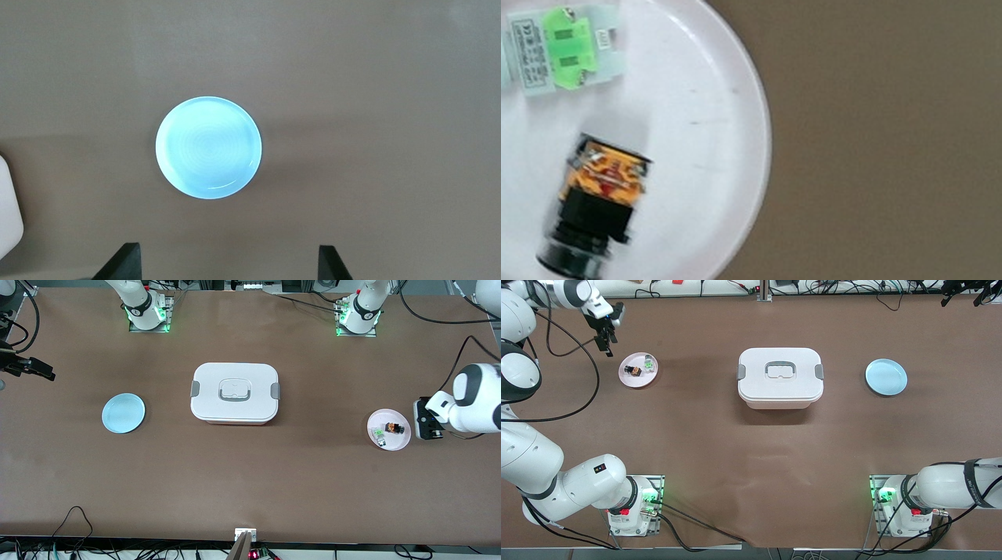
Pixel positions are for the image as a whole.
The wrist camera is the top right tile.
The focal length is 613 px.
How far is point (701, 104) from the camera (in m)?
0.321
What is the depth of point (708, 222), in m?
0.336
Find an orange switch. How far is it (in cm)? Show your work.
Position in the image: (599, 208)
Edge pixels: (572, 279), (615, 146)
Apparent size = √((615 - 572)² + (279 - 146)²) = 140 px
Actual size ≈ 6.8 cm
Distance from the camera = focal length · actual size / apparent size = 613 · 6.8 / 140 = 29.8 cm
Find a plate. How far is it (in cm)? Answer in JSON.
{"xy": [700, 150], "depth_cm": 32.7}
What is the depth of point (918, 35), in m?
0.358
